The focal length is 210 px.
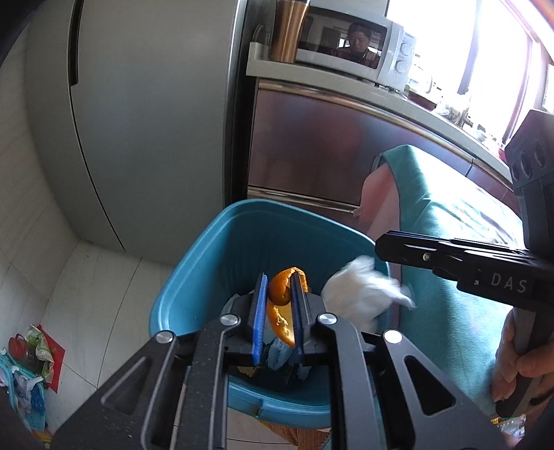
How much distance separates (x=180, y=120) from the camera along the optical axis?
392mm

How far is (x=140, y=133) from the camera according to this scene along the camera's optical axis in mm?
406

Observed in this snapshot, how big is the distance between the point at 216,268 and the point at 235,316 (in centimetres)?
15.7

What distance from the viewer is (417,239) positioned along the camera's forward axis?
0.386ft

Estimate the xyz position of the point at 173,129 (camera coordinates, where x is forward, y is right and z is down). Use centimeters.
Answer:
(40.7, -23.6, -21.4)

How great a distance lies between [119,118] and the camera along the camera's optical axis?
0.369 m

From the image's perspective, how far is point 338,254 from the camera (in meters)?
0.235

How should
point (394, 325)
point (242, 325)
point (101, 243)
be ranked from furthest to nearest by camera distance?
1. point (101, 243)
2. point (394, 325)
3. point (242, 325)

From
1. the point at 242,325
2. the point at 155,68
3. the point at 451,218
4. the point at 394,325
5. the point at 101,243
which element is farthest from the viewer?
the point at 101,243

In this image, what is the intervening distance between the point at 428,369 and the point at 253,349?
0.061 metres

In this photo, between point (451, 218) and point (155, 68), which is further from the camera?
point (155, 68)

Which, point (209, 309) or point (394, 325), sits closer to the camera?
point (394, 325)

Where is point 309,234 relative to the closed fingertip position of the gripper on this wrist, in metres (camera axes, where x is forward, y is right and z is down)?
(0.106, 0.035, -0.023)

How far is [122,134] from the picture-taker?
1.319 feet

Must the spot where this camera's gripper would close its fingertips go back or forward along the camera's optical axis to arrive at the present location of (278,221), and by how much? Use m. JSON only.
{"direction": "forward", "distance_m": 0.107}

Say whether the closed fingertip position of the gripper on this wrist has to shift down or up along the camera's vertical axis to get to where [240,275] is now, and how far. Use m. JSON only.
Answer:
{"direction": "down", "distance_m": 0.035}

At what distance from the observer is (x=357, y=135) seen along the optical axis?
0.485m

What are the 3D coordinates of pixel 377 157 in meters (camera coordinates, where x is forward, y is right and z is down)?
(0.442, 0.232, -0.156)

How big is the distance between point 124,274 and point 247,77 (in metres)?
0.915

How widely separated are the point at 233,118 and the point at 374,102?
13.35 inches

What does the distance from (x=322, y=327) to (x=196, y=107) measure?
454mm

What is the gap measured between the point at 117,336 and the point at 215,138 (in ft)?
2.676

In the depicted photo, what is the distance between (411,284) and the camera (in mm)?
166

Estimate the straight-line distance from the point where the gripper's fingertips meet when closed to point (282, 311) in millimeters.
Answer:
20

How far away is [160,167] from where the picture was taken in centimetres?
47.6

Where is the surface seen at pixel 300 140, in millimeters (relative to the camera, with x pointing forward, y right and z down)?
(513, 56, -215)

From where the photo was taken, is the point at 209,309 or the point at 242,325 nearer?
the point at 242,325
